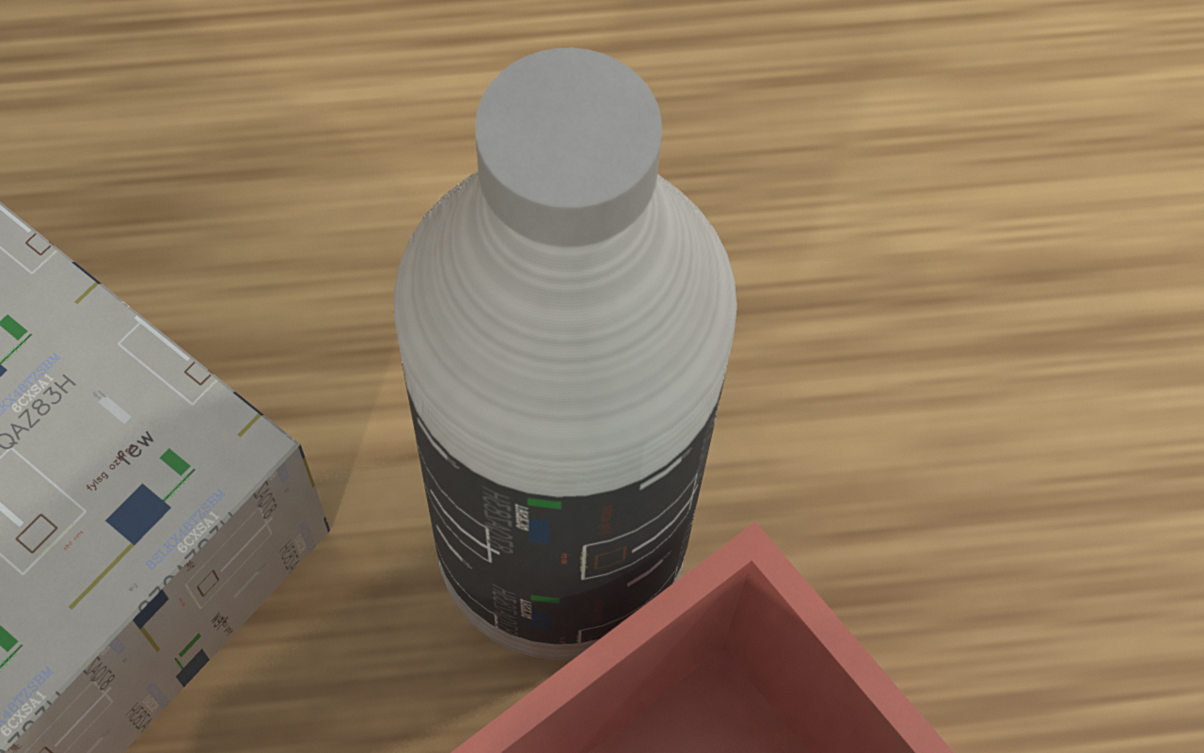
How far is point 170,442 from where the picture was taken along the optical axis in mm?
411

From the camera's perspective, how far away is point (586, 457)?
0.327m

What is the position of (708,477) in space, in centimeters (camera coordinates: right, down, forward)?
(2.9, 2.7, 47.8)

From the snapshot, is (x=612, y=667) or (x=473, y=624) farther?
(x=473, y=624)

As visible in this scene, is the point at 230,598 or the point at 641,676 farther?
the point at 230,598

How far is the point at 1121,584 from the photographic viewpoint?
469 millimetres

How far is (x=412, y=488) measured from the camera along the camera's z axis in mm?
474

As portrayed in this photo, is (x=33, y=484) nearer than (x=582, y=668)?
No

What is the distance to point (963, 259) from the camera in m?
0.507

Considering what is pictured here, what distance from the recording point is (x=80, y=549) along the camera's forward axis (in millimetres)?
400

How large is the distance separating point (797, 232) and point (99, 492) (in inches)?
8.33

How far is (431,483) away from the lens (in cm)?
38.6

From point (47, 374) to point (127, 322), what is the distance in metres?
0.022

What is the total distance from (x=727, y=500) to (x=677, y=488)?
107 millimetres

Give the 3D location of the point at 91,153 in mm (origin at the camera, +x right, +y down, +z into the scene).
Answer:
(-148, -64, 514)

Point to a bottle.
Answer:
[563, 357]

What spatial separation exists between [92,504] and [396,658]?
0.302 feet

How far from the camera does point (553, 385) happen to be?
12.43 inches
